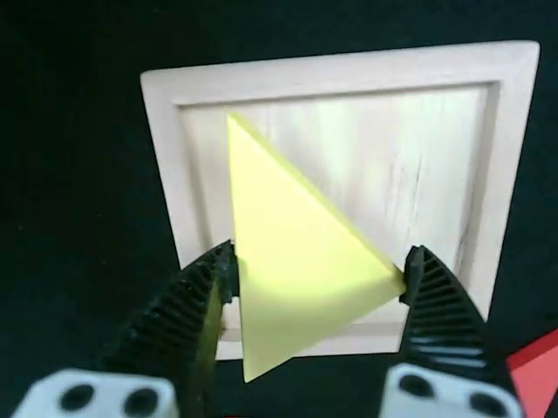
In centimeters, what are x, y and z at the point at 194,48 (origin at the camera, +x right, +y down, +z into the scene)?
(-2.6, -5.1, 13.2)

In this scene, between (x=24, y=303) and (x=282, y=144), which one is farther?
(x=24, y=303)

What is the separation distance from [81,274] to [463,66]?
0.17 meters

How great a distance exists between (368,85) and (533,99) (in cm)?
6.3

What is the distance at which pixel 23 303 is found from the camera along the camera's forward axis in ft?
0.58

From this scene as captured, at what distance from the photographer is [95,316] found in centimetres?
17.8

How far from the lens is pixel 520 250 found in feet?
0.56

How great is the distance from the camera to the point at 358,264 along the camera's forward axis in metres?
0.12

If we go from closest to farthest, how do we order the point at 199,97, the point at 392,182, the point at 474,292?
the point at 199,97 < the point at 392,182 < the point at 474,292

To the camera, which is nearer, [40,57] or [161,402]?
[161,402]

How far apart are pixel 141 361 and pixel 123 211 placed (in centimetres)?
8.5

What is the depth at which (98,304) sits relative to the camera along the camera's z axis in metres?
0.18

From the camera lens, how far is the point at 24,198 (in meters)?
0.15

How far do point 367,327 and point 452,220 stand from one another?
6.1cm

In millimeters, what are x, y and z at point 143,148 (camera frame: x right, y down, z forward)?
(-48, -20, 147)

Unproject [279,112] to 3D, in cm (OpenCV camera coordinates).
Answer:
(0.2, -3.1, 13.7)

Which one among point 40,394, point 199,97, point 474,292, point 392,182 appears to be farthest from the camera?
point 474,292

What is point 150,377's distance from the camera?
3.12 inches

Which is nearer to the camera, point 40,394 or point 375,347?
point 40,394

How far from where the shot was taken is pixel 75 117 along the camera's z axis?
141 millimetres

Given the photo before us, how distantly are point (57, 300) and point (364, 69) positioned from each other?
0.16m

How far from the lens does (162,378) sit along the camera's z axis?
0.08 m
